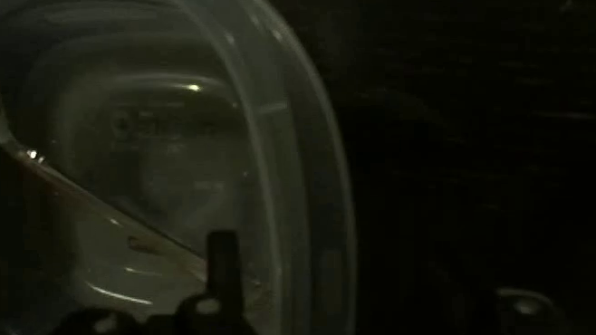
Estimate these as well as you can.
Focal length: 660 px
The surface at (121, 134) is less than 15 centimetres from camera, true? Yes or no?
No
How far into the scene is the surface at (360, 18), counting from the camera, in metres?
The range from the camera to the surface at (360, 18) is 0.209 metres.
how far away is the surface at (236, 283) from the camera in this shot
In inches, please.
Measured from the camera, the surface at (236, 283) is 5.4 inches away.
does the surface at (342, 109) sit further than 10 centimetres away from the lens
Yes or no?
Yes
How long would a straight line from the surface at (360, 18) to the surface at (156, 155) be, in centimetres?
distance from the surface at (360, 18) to the surface at (156, 155) is roughly 8.1 centimetres
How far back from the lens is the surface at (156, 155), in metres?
From where the picture was taken, the surface at (156, 155) is about 0.229 metres away.
